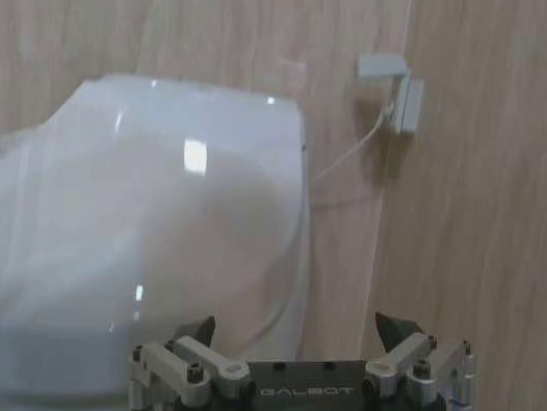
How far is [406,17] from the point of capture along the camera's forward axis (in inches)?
33.92

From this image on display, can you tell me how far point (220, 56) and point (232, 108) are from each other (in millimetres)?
372

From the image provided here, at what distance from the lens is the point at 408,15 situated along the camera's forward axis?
0.861 meters

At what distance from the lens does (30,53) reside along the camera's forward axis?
0.833 meters

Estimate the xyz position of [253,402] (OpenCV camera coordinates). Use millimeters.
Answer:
(-7, 50, 112)

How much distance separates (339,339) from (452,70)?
55.3cm

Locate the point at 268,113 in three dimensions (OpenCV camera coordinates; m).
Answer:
(-0.007, -0.112, 0.562)

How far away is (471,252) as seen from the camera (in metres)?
0.521

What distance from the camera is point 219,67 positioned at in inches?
34.32

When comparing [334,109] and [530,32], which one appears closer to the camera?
[530,32]

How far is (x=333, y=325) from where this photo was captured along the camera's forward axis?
0.889m

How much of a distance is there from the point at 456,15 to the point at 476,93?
162 mm

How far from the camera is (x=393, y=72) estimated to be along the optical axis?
0.754 metres

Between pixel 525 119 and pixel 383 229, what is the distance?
44.6 cm

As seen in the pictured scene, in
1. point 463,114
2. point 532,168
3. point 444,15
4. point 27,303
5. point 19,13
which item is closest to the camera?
point 27,303

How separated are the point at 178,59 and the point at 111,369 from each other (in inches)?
28.66

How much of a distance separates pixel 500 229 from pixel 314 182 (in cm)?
46.0

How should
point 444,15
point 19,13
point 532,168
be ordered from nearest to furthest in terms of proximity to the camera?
1. point 532,168
2. point 444,15
3. point 19,13

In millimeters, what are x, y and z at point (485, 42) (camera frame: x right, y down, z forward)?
(348, -201, 547)

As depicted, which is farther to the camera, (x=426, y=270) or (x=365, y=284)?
(x=365, y=284)

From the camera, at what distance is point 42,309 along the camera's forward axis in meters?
0.247

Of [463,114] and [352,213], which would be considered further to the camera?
[352,213]

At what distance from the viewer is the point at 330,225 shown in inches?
34.37
